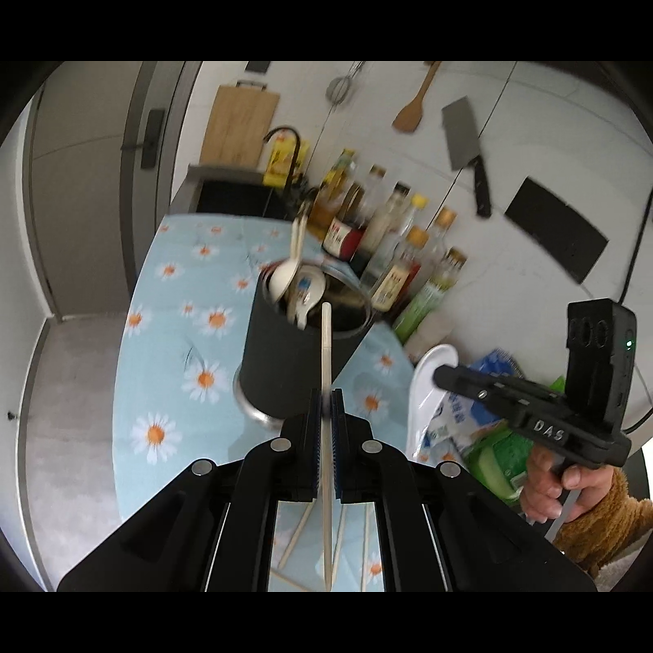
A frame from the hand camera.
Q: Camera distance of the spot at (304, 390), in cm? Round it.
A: 24
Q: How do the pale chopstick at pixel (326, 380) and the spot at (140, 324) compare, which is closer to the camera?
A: pale chopstick at pixel (326, 380)
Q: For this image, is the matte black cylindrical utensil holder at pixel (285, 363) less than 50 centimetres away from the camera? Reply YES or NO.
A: YES
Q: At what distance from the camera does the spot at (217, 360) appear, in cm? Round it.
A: 32
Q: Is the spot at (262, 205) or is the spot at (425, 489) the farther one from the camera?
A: spot at (262, 205)
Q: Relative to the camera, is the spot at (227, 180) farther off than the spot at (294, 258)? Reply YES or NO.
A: YES
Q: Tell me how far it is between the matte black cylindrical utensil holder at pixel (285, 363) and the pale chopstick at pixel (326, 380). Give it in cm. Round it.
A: 8
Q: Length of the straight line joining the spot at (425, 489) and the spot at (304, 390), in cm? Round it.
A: 18
